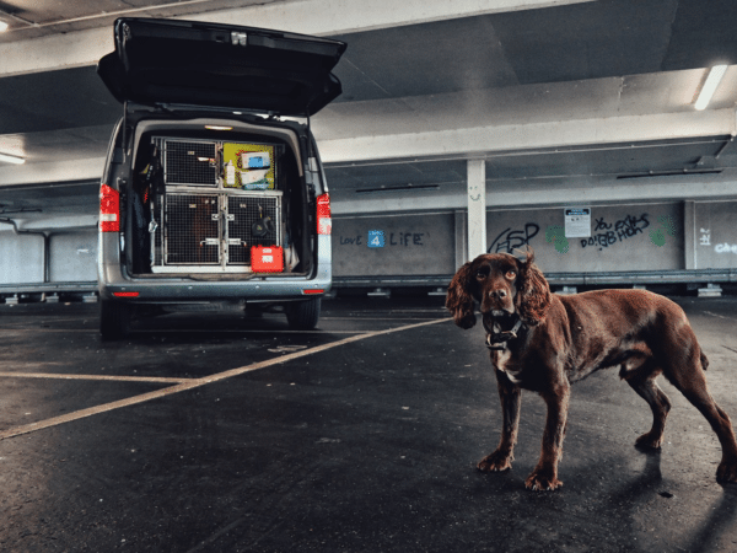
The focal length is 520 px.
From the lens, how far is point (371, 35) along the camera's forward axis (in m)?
6.92

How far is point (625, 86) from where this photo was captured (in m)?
9.84

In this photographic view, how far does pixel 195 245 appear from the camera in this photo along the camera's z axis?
5977 millimetres

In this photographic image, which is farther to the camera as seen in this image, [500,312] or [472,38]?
[472,38]

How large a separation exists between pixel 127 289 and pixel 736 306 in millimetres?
12467

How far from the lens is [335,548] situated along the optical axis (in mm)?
1432

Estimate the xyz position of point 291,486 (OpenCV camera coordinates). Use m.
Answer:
(-0.28, 0.76, 1.88)

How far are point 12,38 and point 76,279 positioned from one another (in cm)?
2501

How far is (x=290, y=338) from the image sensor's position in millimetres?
6066

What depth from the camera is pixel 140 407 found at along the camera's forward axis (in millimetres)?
3025

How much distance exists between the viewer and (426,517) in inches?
63.3

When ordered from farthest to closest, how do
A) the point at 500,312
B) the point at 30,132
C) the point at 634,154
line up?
the point at 634,154
the point at 30,132
the point at 500,312

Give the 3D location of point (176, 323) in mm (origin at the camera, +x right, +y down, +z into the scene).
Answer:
(-3196, 789, 8790)

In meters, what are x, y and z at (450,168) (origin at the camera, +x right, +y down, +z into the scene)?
(2.63, -3.44, 16.42)

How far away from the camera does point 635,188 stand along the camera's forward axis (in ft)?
65.9

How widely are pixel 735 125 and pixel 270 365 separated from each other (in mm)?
12131

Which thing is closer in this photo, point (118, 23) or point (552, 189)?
point (118, 23)

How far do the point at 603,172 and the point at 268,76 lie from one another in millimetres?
15401

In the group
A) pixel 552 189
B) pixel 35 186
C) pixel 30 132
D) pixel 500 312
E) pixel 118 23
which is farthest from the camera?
pixel 552 189

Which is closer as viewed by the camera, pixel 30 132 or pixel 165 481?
pixel 165 481

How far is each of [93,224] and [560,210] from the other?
23.5 meters

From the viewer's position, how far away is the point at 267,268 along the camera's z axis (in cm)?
581

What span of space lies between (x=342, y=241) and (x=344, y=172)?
370 inches
